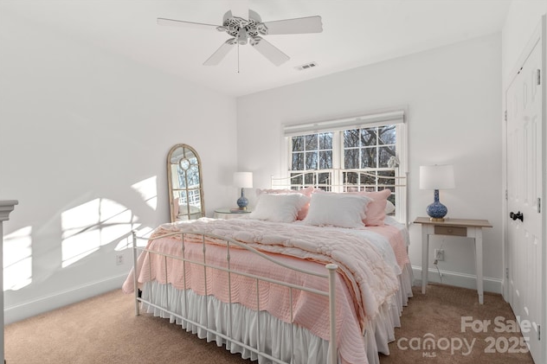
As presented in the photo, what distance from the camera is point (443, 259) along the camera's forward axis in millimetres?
3286

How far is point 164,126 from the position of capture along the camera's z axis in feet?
12.8

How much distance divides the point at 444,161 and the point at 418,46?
127 cm

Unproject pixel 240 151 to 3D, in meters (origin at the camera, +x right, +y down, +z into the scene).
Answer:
(-0.55, -0.50, 4.99)

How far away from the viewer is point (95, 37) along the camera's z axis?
9.90 ft

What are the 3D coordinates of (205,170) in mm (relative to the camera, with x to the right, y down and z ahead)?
(-1002, -166, 4473)

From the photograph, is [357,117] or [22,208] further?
[357,117]

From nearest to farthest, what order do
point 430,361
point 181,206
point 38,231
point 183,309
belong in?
1. point 430,361
2. point 183,309
3. point 38,231
4. point 181,206

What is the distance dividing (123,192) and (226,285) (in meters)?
2.08

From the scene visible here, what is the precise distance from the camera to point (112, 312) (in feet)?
8.93

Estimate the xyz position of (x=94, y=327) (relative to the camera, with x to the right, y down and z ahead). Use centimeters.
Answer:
(-145, 118, 245)

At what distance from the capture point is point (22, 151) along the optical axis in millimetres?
2649

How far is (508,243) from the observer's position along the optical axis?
278 cm

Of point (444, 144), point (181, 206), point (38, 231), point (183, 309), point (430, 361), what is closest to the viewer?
point (430, 361)

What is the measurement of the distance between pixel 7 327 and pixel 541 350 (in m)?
3.79

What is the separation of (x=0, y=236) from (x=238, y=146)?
4.27 m

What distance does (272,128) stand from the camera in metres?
4.62

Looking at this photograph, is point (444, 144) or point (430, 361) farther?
point (444, 144)

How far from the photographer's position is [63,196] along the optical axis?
2918 millimetres

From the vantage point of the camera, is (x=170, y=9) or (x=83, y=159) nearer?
(x=170, y=9)

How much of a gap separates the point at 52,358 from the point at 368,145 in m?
3.62

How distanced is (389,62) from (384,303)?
9.30 feet

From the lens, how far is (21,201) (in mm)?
2633
